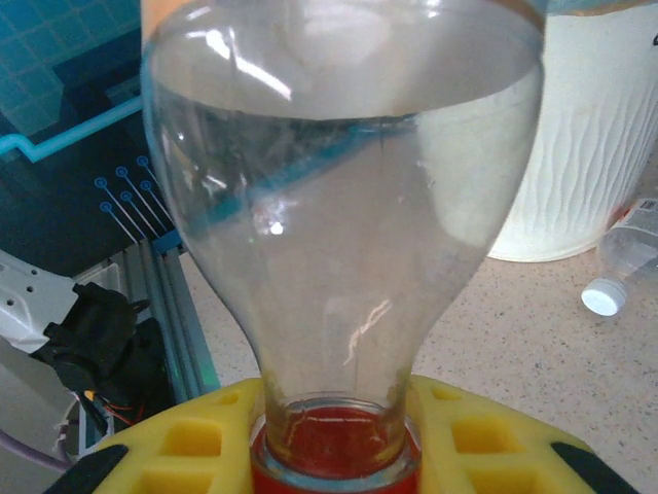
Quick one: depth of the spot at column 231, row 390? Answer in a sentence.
The distance between the lens and the spot at column 231, row 390 is 3.3 in.
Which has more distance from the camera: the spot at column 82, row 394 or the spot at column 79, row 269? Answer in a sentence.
Of the spot at column 79, row 269 and the spot at column 82, row 394, the more remote from the camera is the spot at column 79, row 269.
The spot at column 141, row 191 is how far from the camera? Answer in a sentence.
Relative to the camera, the spot at column 141, row 191 sits at a depth of 26.7 in.
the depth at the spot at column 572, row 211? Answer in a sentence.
The spot at column 572, row 211 sits 15.4 in from the camera.
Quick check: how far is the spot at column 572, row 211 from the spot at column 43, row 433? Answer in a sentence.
The spot at column 572, row 211 and the spot at column 43, row 433 sit about 26.0 in from each other.
